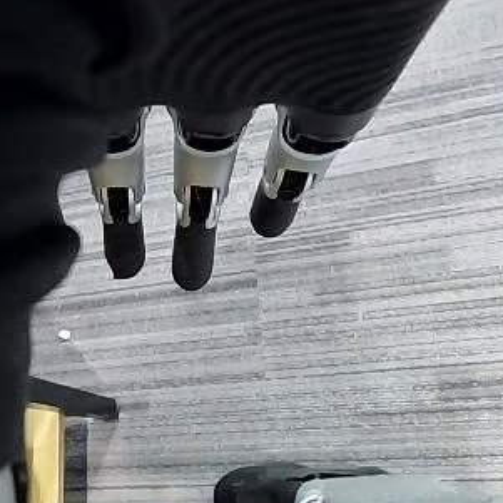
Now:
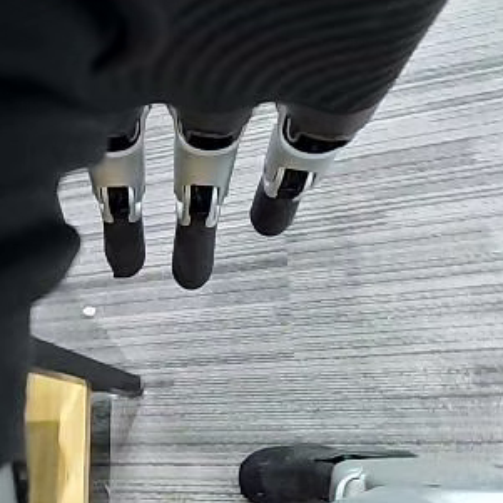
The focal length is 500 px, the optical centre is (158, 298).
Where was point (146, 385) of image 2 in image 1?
[121, 407]
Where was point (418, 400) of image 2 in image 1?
[385, 416]
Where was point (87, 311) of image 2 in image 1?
[63, 334]
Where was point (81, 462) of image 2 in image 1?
[54, 489]
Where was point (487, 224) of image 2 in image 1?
[447, 243]
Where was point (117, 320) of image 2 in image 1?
[92, 342]
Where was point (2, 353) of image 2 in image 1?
on the gripper
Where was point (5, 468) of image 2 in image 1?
on the gripper
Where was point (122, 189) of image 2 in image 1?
on the gripper
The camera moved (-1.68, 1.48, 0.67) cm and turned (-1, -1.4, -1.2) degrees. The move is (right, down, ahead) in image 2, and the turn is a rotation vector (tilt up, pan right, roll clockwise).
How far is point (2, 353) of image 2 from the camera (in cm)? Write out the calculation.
In image 1: it moves with the camera, so can't triangulate
Depth ≈ 5.6 cm
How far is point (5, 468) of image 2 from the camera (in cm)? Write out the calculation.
In image 1: it moves with the camera, so can't triangulate
Depth ≈ 6.1 cm
